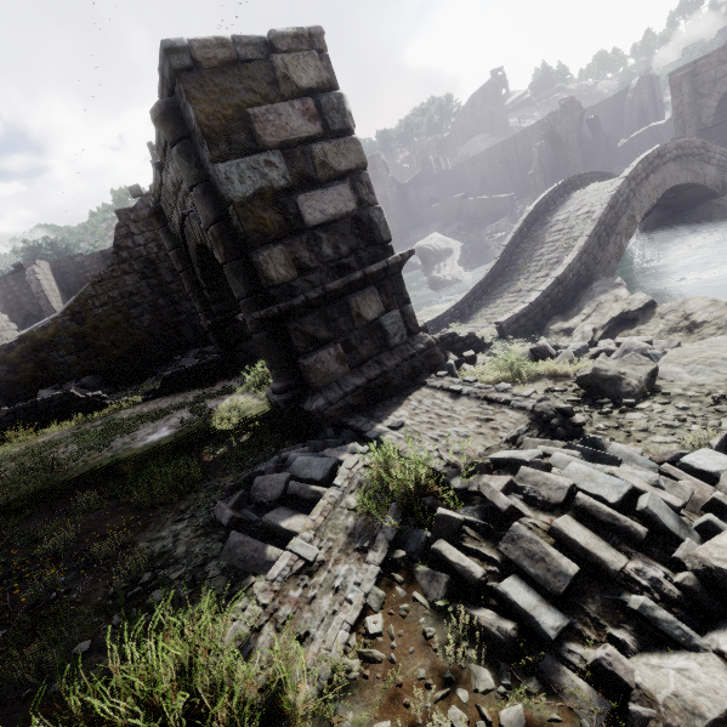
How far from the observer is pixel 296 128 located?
615cm

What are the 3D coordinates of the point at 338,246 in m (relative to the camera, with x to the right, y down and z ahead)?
(-0.45, -2.01, 6.74)

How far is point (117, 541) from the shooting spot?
4.70 m

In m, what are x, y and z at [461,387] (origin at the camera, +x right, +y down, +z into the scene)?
(1.59, 0.40, 6.32)

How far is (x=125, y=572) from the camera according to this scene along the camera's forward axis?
4.11 metres

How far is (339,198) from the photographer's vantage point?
21.6 ft

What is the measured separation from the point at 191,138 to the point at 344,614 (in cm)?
679

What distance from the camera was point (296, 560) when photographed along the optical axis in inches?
141

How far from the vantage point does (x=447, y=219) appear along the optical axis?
153 ft

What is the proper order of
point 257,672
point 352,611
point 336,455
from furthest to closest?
point 336,455, point 352,611, point 257,672

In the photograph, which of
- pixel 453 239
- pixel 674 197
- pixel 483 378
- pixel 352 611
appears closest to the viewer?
pixel 352 611

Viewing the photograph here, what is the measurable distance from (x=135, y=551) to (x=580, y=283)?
46.8 feet

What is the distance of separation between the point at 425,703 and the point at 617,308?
1114 cm

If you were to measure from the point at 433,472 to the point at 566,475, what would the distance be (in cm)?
134

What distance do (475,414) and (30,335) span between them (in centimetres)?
1601

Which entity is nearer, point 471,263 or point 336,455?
point 336,455

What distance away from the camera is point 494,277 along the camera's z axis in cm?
1651

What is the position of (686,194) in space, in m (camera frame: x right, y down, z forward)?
(14.16, -7.39, 17.41)

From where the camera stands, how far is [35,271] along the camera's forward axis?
84.6 feet

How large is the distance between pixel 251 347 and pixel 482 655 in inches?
400

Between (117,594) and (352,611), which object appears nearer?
(352,611)

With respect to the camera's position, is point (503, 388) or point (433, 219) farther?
point (433, 219)

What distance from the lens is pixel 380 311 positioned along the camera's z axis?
717cm
